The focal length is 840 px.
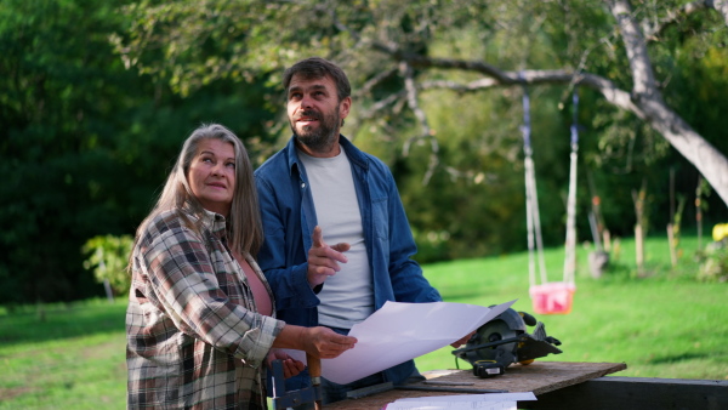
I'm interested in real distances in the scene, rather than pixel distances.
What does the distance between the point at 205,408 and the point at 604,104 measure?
26.9 feet

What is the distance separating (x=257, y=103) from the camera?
22.8 meters

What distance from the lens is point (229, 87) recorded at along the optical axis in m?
23.0

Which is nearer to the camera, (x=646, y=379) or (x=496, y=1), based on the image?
(x=646, y=379)

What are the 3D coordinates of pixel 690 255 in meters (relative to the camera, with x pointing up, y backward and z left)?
(-0.71, -11.84, -4.59)

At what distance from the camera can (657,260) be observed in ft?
40.3

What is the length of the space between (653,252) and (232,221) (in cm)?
1218

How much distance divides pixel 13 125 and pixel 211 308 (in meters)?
20.9

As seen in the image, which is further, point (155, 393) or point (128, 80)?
point (128, 80)

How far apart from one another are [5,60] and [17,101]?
1.55 metres

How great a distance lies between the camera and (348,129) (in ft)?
29.3

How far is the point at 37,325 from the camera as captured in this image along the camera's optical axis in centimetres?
1198

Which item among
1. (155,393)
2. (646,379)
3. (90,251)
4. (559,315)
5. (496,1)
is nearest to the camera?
(155,393)

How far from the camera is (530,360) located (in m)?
2.88

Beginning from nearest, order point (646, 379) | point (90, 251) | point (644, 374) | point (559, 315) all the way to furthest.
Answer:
1. point (646, 379)
2. point (644, 374)
3. point (559, 315)
4. point (90, 251)

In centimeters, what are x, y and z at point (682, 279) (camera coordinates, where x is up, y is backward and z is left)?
(-93, -1052, -398)

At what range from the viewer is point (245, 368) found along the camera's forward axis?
230cm

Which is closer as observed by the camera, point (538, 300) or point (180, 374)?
point (180, 374)

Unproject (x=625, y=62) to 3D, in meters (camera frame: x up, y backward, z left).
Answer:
(1.16, -6.88, -2.13)

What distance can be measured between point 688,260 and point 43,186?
1576cm

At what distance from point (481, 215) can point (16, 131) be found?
12.6 m

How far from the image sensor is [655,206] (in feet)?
62.7

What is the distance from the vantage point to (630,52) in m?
5.98
